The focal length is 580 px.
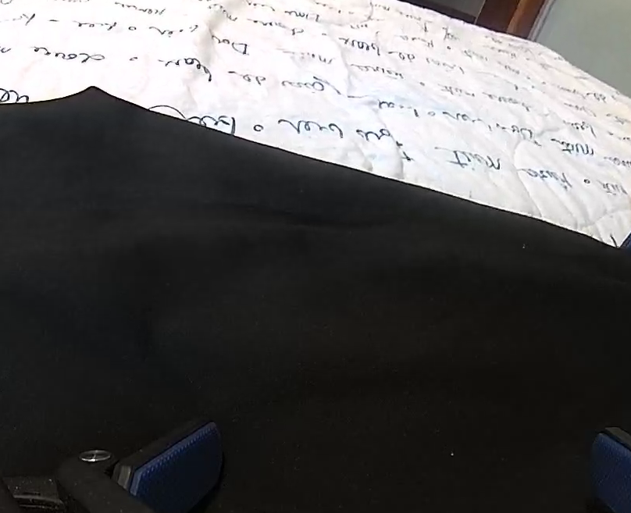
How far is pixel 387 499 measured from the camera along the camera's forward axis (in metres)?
0.14

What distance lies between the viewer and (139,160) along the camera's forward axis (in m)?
0.22

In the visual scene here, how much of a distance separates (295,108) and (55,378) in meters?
0.22

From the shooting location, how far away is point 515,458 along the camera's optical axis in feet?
0.51

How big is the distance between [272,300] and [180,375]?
0.147ft

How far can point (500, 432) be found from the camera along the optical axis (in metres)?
0.16

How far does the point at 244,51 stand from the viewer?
1.266 feet

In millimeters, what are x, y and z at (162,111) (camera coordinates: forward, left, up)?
(280, 78, 72)

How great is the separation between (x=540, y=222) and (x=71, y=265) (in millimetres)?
222

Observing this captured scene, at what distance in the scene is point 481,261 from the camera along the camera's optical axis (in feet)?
0.78

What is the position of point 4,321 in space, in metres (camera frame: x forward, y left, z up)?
(0.149, 0.090, -0.017)

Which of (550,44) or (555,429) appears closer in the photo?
(555,429)

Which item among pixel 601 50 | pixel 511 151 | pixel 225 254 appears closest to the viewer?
pixel 225 254

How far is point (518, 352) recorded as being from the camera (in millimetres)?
196

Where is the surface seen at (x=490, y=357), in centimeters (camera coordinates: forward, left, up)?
(19.1, -5.9, -3.4)

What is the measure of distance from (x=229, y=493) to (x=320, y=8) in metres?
0.52

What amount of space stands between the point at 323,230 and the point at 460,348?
7.1 centimetres

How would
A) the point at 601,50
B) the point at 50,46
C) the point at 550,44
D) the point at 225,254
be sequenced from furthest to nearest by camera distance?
1. the point at 550,44
2. the point at 601,50
3. the point at 50,46
4. the point at 225,254

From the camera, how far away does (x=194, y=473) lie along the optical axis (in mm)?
121

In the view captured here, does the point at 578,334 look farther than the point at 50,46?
No

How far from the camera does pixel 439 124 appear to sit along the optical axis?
36.8 cm

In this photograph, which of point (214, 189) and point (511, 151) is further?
point (511, 151)

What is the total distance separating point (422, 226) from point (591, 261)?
0.10 metres
